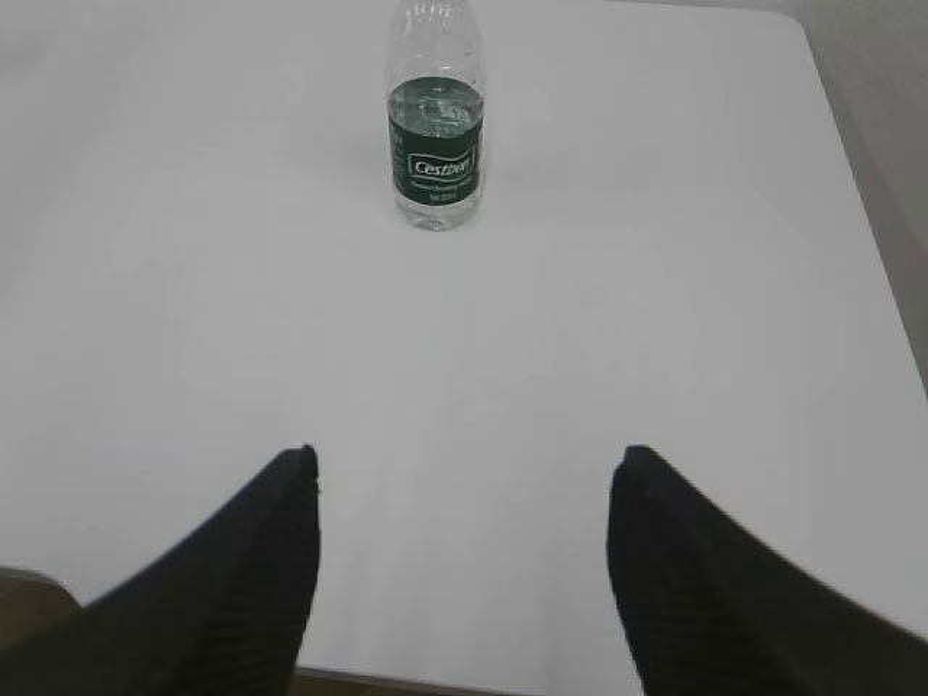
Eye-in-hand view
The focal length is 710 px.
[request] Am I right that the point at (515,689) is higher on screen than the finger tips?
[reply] no
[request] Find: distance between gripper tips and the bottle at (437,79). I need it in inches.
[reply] 12.7 in
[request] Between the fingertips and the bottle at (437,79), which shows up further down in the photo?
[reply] the fingertips
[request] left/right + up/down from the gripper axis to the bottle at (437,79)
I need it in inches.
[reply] 0.3 in to the left, 1.3 in up
